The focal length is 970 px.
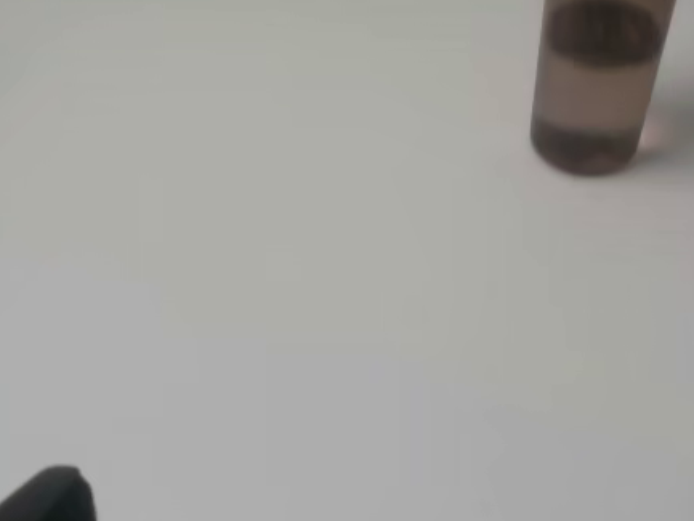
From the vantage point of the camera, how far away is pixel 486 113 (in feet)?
1.920

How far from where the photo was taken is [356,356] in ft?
1.522

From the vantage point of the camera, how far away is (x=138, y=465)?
1.391 feet

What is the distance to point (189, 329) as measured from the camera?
476 millimetres

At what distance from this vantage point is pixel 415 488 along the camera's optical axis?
1.365 feet

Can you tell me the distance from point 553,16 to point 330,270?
172mm

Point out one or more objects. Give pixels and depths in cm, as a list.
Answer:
- bottle (608,31): 48.0 cm

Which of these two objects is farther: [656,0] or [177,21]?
[177,21]

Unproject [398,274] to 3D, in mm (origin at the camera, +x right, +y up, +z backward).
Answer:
(26, -7, -499)

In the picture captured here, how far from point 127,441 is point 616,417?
0.218 metres

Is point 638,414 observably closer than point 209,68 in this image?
Yes

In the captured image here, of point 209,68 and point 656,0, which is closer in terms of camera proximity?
point 656,0

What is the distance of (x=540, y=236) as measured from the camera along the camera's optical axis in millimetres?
516

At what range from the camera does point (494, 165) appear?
1.817 feet

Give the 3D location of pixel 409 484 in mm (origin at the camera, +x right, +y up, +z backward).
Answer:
(27, -96, -417)

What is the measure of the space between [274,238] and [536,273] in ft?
0.453

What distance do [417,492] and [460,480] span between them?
2.0 centimetres

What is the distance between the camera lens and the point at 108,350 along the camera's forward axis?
1.535 ft
